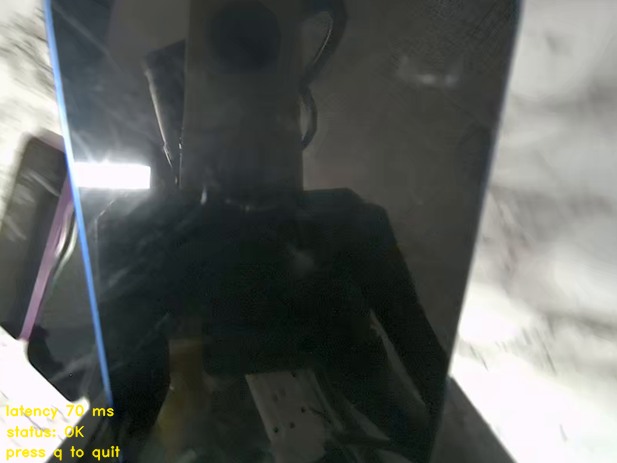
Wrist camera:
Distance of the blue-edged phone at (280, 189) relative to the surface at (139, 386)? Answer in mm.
About 46 mm
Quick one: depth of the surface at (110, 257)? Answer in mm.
About 66 mm
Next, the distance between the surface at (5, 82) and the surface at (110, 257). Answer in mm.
About 370 mm
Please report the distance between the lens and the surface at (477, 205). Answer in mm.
About 67 mm
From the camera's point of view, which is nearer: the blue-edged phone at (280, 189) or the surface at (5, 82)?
The blue-edged phone at (280, 189)
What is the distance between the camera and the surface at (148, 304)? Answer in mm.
About 69 mm
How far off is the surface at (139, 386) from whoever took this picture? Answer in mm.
About 75 mm
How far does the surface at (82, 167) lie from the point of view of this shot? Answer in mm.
About 60 mm
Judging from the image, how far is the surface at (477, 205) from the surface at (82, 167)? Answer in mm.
About 65 mm
